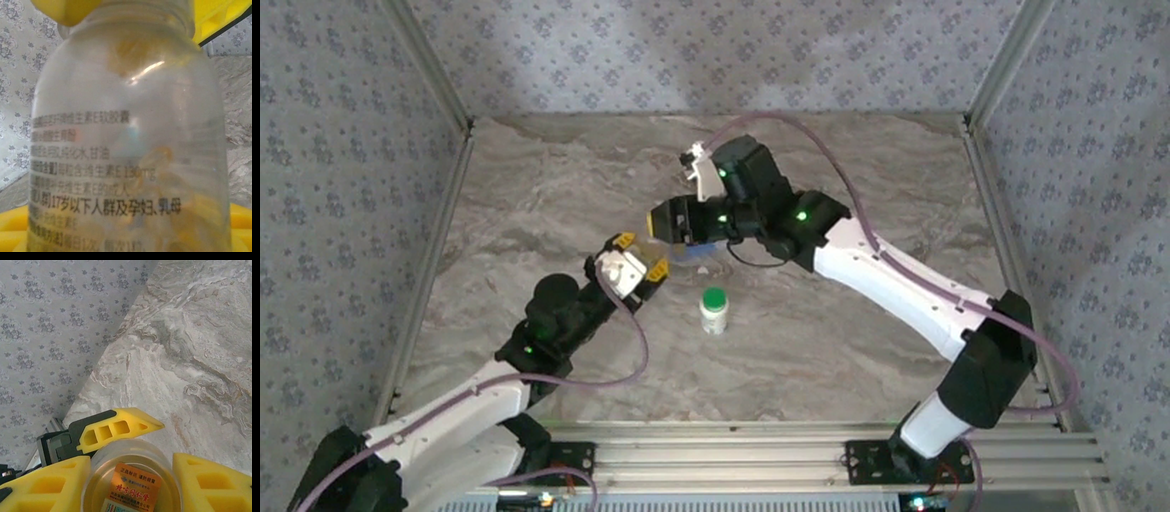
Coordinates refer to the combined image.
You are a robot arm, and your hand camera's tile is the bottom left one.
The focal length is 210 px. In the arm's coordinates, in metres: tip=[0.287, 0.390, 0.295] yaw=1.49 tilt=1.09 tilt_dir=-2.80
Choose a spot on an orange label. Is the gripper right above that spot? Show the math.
Orange label: pixel (135, 488)
Spot straight below the gripper: (130, 464)
Offset right in the picture ~ 0.011 m
Offset up in the picture ~ -0.011 m
Picture right, in the arm's axes = (cos(yaw), sin(yaw)) = (cos(1.49), sin(1.49)) = (0.081, 0.997)
Picture up, in the arm's axes = (-sin(yaw), cos(yaw)) = (-0.997, 0.081)
Move = offset right * picture right + offset up * picture up = 0.011 * (0.081, 0.997) + (-0.011) * (-0.997, 0.081) = (0.012, 0.010) m
New position = tip + move = (0.287, 0.390) + (0.012, 0.010) = (0.299, 0.400) m
Length of the move = sqrt(0.012**2 + 0.010**2) = 0.016 m
Lined up (within 0.02 m)? 0.016 < 0.02, so yes
